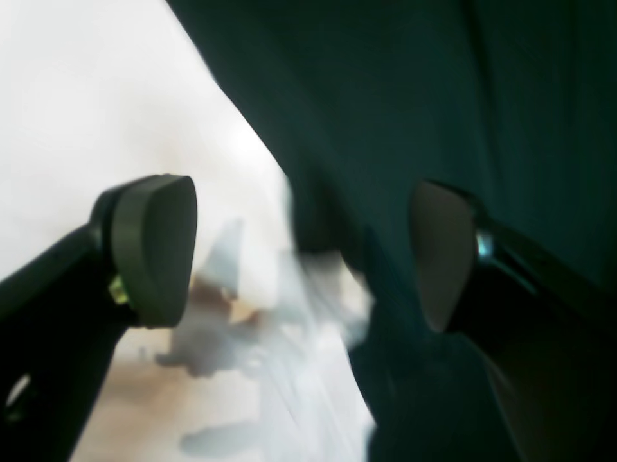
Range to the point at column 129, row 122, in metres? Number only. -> 0.211
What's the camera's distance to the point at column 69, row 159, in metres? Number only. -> 0.210
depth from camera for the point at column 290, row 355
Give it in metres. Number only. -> 0.236
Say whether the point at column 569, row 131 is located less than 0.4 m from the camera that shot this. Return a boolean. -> true
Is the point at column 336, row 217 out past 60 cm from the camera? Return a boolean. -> false
